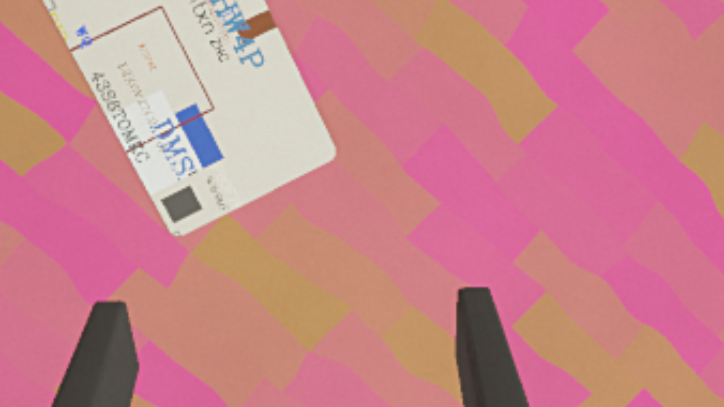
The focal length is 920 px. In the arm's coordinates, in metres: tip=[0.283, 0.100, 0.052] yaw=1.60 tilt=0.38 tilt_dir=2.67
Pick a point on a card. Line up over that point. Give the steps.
Card: at (187, 61)
Where the gripper would land: (232, 137)
Gap right in the picture ≈ -0.011 m
Gap up in the picture ≈ 0.023 m
Picture right, in the arm's axes = (cos(yaw), sin(yaw)) = (cos(1.60), sin(1.60)) = (-0.029, 1.000)
Picture up, in the arm's axes = (-sin(yaw), cos(yaw)) = (-1.000, -0.029)
Move = gap right × picture right + gap up × picture up = -0.011 × (-0.029, 1.000) + 0.023 × (-1.000, -0.029) = (-0.023, -0.012) m
Target = tip + move = (0.283, 0.100) + (-0.023, -0.012) = (0.260, 0.088) m
Length of the move = √((-0.023)² + (-0.012)²) = 0.026 m
Lined up before moving (within 0.02 m)? 0.026 ≥ 0.02, so no
